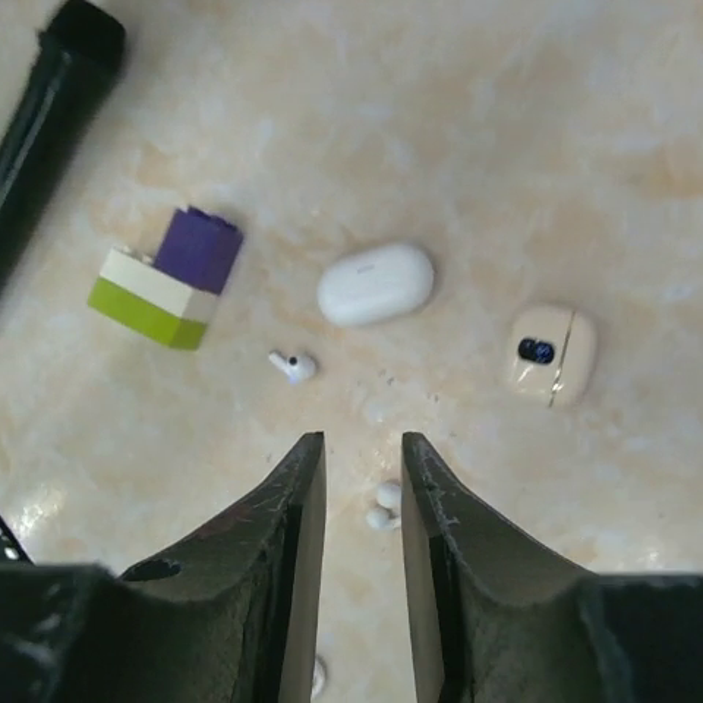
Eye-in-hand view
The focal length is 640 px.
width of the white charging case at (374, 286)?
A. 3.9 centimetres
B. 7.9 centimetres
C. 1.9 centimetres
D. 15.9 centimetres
A.
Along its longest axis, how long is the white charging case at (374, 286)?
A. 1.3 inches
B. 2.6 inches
B.
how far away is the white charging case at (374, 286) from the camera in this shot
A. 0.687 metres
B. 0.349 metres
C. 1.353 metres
B.
